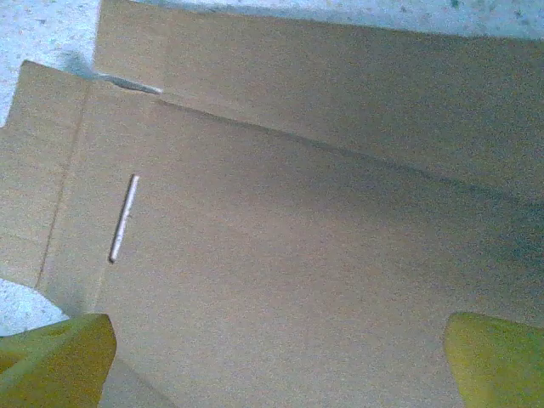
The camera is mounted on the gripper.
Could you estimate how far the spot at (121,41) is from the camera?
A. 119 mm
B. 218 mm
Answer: B. 218 mm
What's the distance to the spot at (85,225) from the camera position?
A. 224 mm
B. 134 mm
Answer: A. 224 mm
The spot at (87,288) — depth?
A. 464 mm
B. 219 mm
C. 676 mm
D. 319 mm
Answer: B. 219 mm
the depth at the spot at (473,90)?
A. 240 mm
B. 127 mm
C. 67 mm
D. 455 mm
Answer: B. 127 mm
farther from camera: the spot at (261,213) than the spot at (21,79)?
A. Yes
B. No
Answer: B. No
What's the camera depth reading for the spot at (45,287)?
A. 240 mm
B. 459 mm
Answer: A. 240 mm
